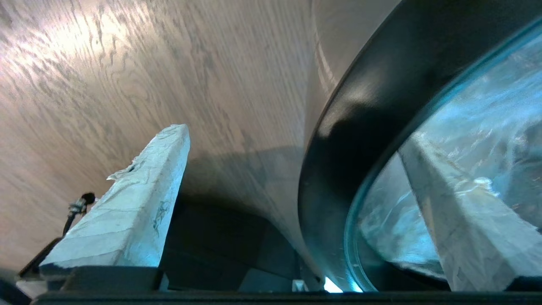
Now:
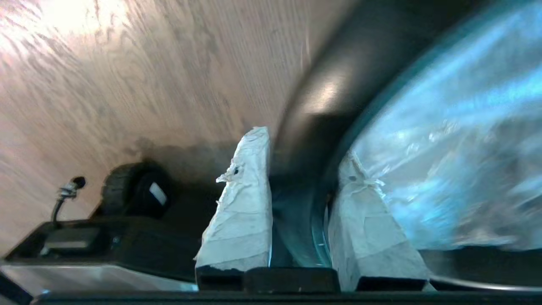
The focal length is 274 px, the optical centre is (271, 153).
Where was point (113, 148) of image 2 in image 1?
[120, 163]
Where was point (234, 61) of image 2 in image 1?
[231, 76]
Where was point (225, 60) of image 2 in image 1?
[223, 76]
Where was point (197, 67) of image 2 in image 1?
[196, 83]
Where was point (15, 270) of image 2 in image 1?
[29, 286]
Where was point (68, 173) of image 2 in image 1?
[79, 189]
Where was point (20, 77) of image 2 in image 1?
[32, 100]
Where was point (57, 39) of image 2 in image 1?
[64, 63]
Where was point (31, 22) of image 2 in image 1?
[40, 49]
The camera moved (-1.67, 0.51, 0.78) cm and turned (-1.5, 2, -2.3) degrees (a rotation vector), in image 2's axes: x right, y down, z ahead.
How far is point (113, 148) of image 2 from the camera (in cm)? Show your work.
In image 1: (120, 163)
Lens distortion: small
With the camera's turn undone = (120, 163) rotated by (1.5, -2, 2.3) degrees = (107, 150)
Parallax in x = 107 - 113 = -6 px, too small to triangulate
Depth by eye ~ 58.8 cm
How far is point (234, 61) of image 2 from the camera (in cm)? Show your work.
In image 1: (231, 76)
Lens distortion: small
With the camera's turn undone = (231, 76) rotated by (1.5, -2, 2.3) degrees = (224, 66)
Parallax in x = 224 - 234 = -10 px
Pixels from centre = 224 - 271 = -47 px
Depth = (focal length * move right - pixels from centre * move ahead) / parallax = (274 * (-1.67) - (-47) * 0.78) / (-10) = (-457.58 - (-36.66)) / (-10) = -420.92 / (-10) = 42.1 cm
